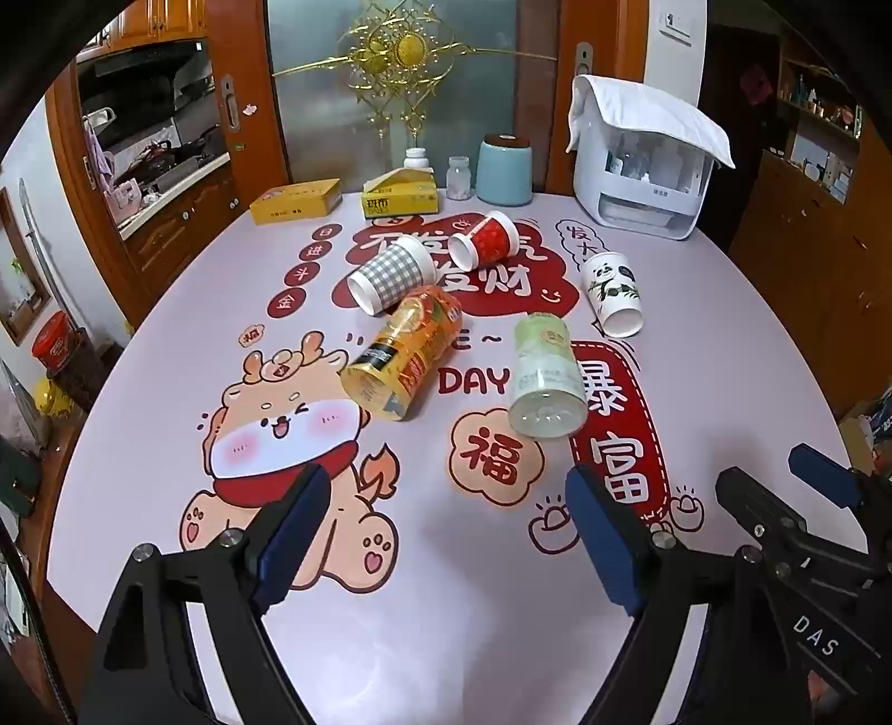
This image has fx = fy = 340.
<question>Measure longest side of the pale green translucent plastic cup at (x=547, y=377). Reply in plain English.</question>
<answer>Around 11.3 centimeters, longest side.</answer>
<question>Set the gripper width for the pale green translucent plastic cup at (x=547, y=377): how wide is it? Reply in plain English.</question>
<answer>About 5.5 centimeters across.</answer>
<question>Give the 3D distance separating the pale green translucent plastic cup at (x=547, y=377) and the grey-and-white checked paper cup at (x=391, y=274). Reply in plain English.</question>
<answer>Roughly 20.6 centimeters in a straight line.</answer>
